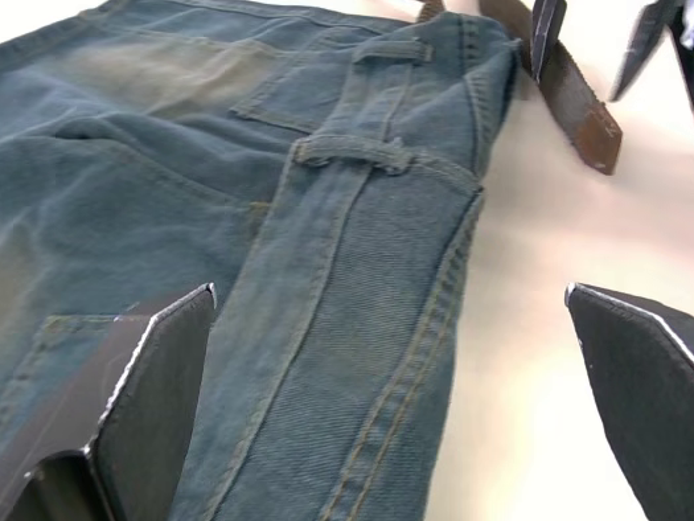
Question: is the camera less than 10 cm away from the point at [283, 410]
Reply YES or NO.
Answer: NO

Question: Depth of the point at [485, 24] from the viewer? Tell me briefly.
Answer: Maybe 34.7 cm.

Question: What distance is the point at [492, 94] from the camera at? Answer in a sentence.
Answer: That's 28.6 cm.

Question: In terms of distance from the camera, does the point at [652, 258] exceed the point at [143, 393]? Reply YES or NO.
Answer: YES

Question: Can you measure the point at [652, 258] to the point at [586, 266]? Tell me briefly.
Answer: approx 3.1 cm

Question: how far is the point at [294, 173] from the point at [143, 393] in real life
Tell me briefly.
Answer: Around 19.0 cm, point to point.

Question: How far off is the point at [294, 173] from whoever took this picture? Tell me briefly.
Answer: Around 24.9 cm.

